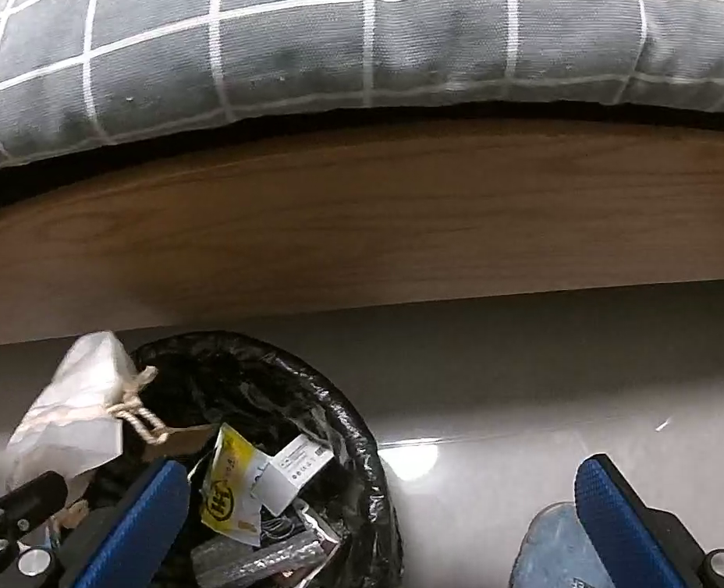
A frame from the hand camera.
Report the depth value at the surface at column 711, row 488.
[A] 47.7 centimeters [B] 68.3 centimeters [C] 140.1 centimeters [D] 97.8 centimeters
[A] 47.7 centimeters
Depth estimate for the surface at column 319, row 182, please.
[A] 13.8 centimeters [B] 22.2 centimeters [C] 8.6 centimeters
[B] 22.2 centimeters
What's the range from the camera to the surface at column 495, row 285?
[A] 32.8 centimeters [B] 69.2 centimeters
[A] 32.8 centimeters
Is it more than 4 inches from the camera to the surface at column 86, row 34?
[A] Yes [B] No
[A] Yes
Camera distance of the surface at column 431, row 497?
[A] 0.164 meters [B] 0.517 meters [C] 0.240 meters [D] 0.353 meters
[B] 0.517 meters
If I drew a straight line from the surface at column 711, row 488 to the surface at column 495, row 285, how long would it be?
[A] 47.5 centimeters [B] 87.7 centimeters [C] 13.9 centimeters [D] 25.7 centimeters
[A] 47.5 centimeters
